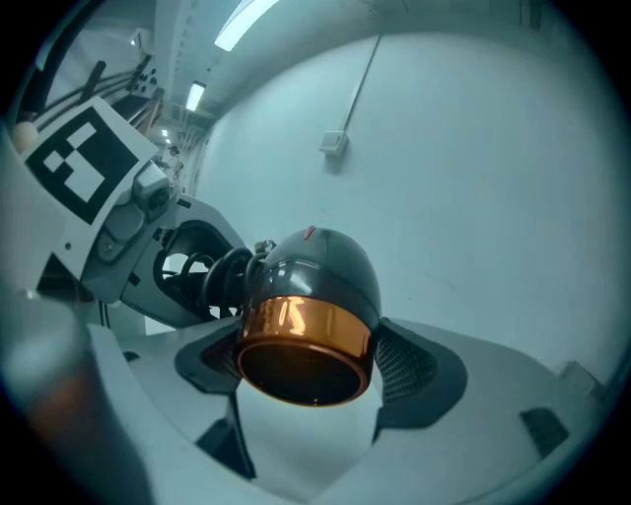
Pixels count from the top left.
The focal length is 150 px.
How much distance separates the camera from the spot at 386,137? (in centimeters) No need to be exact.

41

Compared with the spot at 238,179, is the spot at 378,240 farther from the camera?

No.

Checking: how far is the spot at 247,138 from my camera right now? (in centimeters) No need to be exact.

105

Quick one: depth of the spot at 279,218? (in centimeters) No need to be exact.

73

